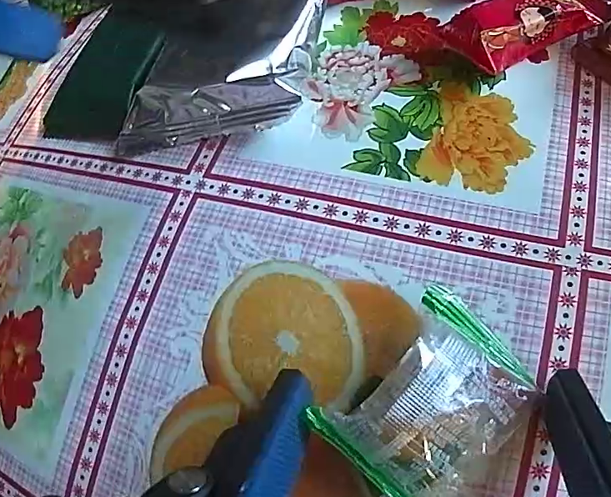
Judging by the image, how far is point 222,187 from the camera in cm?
16.5

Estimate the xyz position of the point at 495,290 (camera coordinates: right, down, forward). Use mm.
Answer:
(50, 11, 128)

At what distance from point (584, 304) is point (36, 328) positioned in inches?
6.84

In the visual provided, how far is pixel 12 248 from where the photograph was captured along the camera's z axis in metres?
0.181

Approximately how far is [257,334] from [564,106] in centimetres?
12.1

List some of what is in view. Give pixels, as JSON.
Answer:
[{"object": "clear green-edged wrapped snack", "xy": [435, 417]}]

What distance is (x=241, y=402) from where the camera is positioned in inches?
5.17

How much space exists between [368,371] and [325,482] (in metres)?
0.030

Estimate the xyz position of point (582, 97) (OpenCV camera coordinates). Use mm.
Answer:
(91, -52, 149)

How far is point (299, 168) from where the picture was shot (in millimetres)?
161

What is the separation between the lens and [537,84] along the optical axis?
0.509 feet

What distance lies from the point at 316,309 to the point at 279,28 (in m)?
0.093

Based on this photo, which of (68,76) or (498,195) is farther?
(68,76)

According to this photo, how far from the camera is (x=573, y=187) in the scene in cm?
13.5

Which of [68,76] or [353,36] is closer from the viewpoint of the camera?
[353,36]

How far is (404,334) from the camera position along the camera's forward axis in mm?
129

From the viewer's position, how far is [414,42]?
0.580 feet

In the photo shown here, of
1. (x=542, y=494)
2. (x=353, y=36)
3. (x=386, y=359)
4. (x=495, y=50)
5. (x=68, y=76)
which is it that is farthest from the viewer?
(x=68, y=76)
